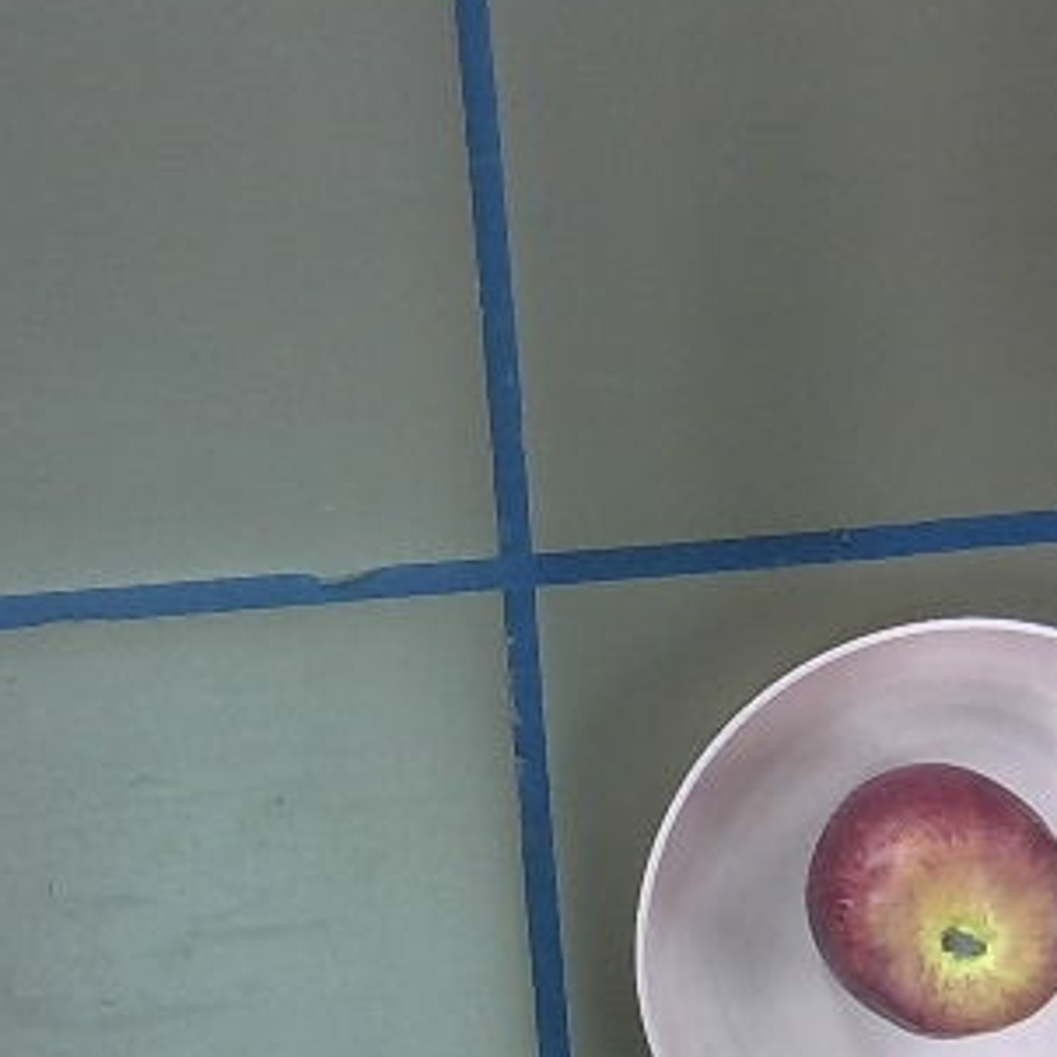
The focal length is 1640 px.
Let me know the depth of the apple.
Answer:
43.6 centimeters.
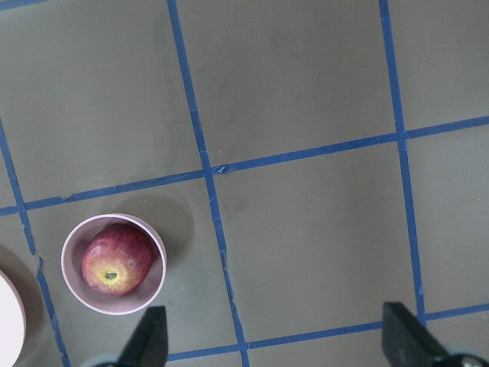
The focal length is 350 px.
Let me know the depth of the apple.
Answer:
38.1 centimeters.
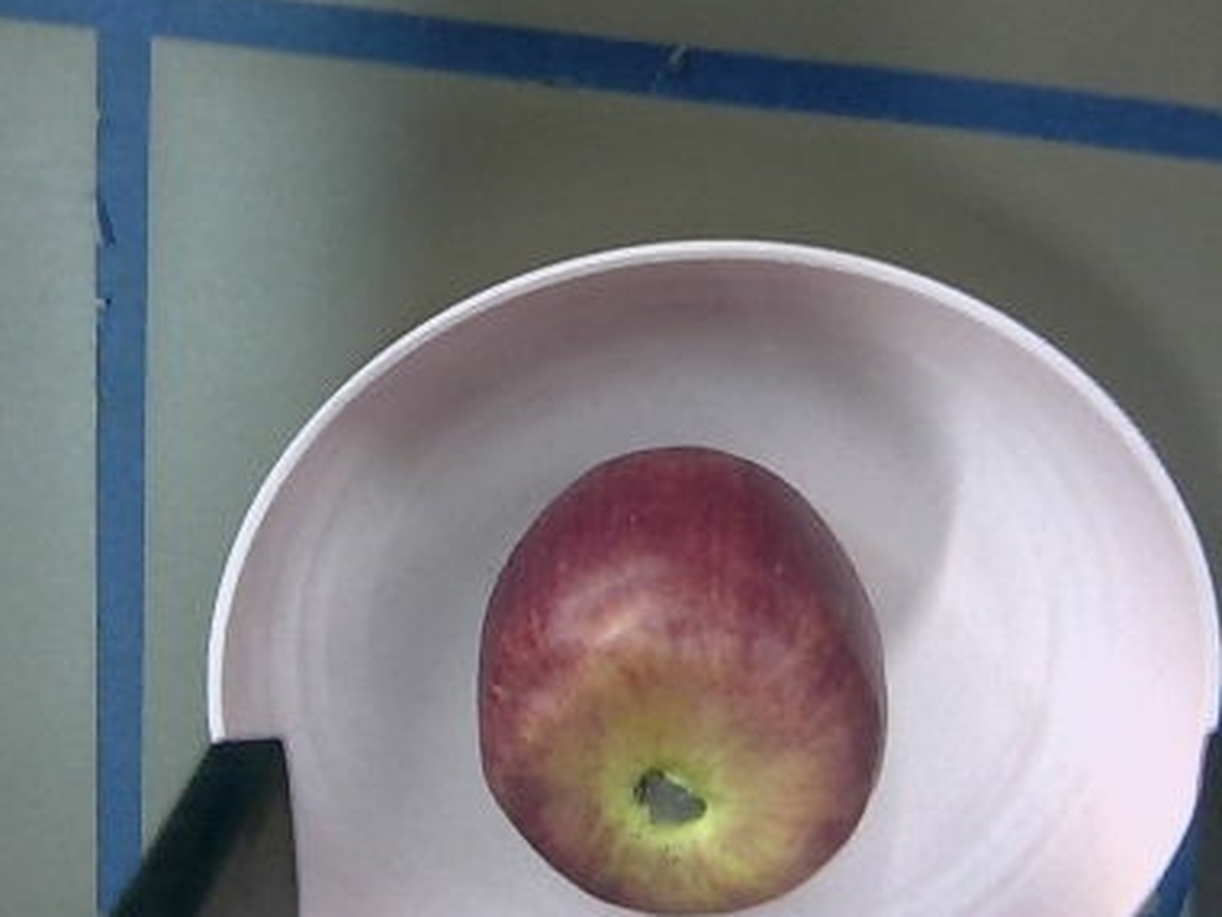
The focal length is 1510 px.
Let me know the depth of the apple.
Answer:
23.6 centimeters.
